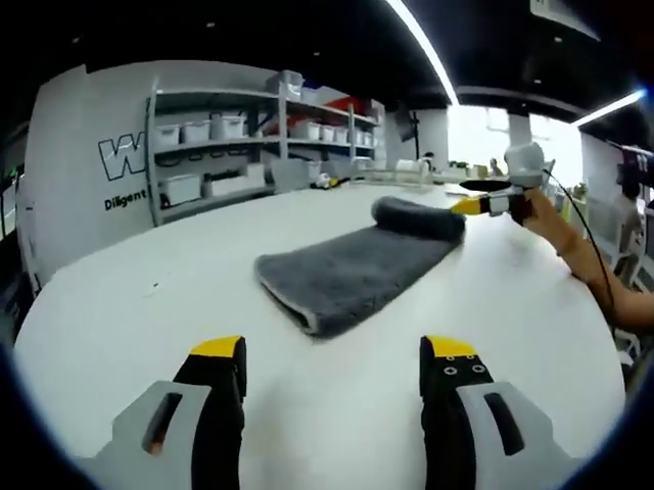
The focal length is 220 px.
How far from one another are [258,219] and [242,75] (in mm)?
2999

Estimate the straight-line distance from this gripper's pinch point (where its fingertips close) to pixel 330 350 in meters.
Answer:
0.048

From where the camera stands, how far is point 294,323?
19.1cm

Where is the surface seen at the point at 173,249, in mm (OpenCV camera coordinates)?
(-362, 12, 399)

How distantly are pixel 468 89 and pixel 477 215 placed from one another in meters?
5.491

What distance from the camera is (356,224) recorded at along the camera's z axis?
0.487 meters

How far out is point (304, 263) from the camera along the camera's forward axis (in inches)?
10.97

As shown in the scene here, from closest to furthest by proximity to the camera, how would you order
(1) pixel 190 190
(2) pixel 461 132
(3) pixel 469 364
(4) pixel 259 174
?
(3) pixel 469 364, (1) pixel 190 190, (4) pixel 259 174, (2) pixel 461 132

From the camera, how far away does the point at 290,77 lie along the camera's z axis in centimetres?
216.6

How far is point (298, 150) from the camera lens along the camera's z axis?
3325 mm

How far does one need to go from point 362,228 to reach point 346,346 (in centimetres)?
31.7

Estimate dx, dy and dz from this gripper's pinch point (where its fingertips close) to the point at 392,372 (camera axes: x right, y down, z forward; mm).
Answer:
(46, 41, 7)

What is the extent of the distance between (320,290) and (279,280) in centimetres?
5.1

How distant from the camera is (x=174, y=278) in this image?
27.3 centimetres

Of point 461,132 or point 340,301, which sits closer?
point 340,301

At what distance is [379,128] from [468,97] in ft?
8.893

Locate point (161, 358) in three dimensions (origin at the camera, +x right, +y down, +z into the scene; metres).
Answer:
(-0.153, 0.103, 0.129)

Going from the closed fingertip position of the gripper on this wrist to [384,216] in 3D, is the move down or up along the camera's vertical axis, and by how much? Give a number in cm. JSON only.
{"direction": "up", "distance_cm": 10.3}

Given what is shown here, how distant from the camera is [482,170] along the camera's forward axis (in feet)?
9.318

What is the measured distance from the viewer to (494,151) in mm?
4015

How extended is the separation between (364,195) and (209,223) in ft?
2.080

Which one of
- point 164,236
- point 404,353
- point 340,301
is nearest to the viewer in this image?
point 404,353

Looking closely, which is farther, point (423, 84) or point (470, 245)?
point (423, 84)

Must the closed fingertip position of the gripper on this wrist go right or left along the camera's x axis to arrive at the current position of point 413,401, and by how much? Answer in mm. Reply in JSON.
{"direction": "right", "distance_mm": 55}

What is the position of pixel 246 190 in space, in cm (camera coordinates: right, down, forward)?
(-94.0, -59.6, 222.5)

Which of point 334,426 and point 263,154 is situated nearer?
point 334,426

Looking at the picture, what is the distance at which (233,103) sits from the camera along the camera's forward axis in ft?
6.694
